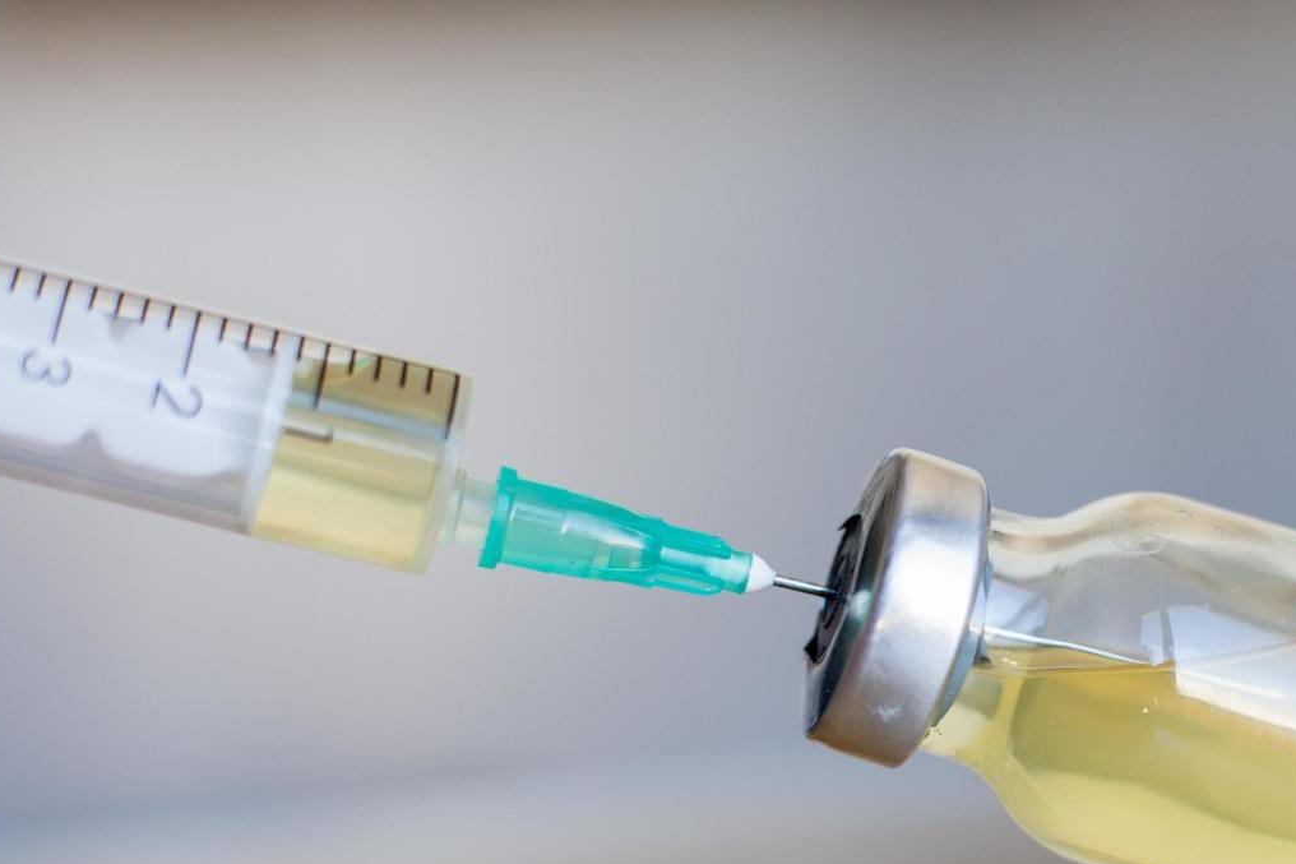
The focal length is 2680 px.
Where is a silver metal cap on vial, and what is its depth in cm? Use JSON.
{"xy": [897, 608], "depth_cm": 17.2}
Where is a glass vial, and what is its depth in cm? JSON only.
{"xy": [1259, 715], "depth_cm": 18.3}
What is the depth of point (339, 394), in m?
0.178
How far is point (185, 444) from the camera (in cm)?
17.7
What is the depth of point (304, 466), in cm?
17.9
